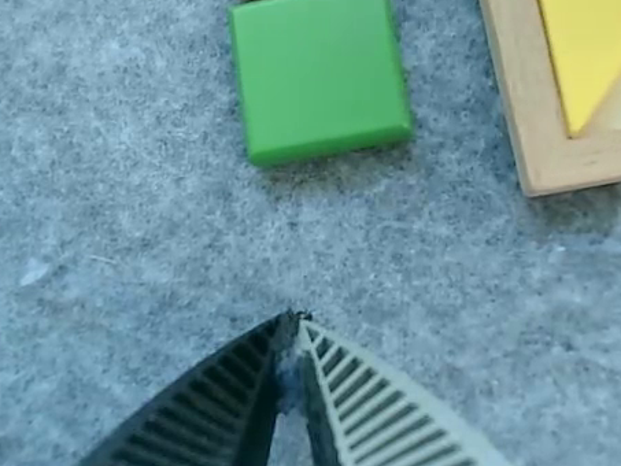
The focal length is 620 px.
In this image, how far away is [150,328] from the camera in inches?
5.46

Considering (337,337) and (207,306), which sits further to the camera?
(207,306)

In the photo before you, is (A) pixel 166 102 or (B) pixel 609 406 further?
(A) pixel 166 102

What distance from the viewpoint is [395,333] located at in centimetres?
13.0

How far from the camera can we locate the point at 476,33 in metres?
0.13

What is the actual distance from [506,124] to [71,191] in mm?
99

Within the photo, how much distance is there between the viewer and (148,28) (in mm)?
146

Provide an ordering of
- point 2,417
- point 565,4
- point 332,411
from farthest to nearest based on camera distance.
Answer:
point 2,417 > point 565,4 > point 332,411

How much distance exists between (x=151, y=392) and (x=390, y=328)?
5.4cm

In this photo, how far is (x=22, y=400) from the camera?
0.14 metres

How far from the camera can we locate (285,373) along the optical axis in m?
0.12

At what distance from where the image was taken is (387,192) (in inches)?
5.24

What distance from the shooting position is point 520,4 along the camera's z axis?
0.12m

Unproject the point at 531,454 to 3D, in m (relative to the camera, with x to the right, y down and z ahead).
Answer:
(0.044, 0.044, 0.123)

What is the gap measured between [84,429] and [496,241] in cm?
9.9

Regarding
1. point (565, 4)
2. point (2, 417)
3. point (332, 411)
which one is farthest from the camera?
point (2, 417)

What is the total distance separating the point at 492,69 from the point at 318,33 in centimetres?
3.8

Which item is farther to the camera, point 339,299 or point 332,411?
point 339,299

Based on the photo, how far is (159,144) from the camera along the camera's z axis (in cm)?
14.3

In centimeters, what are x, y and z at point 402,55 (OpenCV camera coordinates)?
(2.0, -3.9, 13.6)

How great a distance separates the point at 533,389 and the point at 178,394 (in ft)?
0.23

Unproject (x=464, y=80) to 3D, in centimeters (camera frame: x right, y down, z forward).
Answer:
(3.3, -3.3, 13.3)

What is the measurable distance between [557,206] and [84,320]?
106 millimetres
